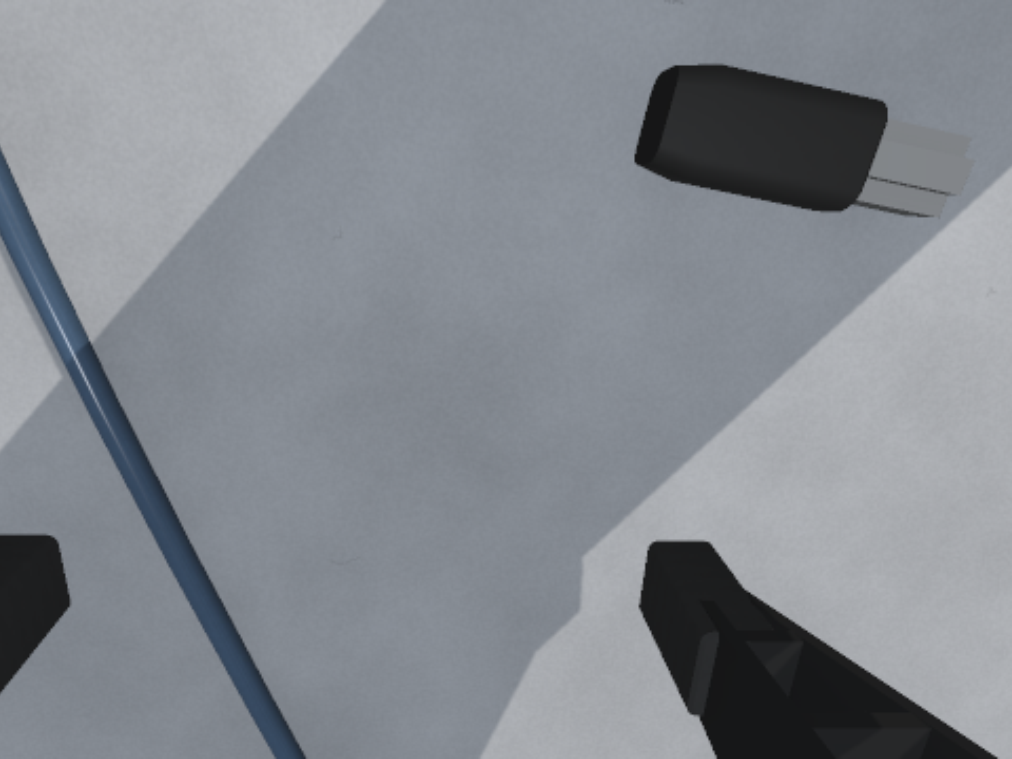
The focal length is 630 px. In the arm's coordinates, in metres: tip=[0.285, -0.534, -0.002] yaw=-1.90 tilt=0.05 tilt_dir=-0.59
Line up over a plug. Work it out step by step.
Plug: at (795, 144)
Going straight down, the gripper lands at: (366, 515)
Offset right in the picture ≈ 0.062 m
Offset up in the picture ≈ 0.066 m
Picture right, in the arm's axes = (cos(yaw), sin(yaw)) = (cos(-1.90), sin(-1.90)) = (-0.323, -0.946)
Picture up, in the arm's axes = (-sin(yaw), cos(yaw)) = (0.946, -0.323)
Move = offset right × picture right + offset up × picture up = 0.062 × (-0.323, -0.946) + 0.066 × (0.946, -0.323) = (0.042, -0.080) m
New position = tip + move = (0.285, -0.534) + (0.042, -0.080) = (0.327, -0.614) m
Distance to move = √(0.042² + (-0.080)²) = 0.090 m
Lined up before the move (within 0.02 m)? 0.090 ≥ 0.02, so no
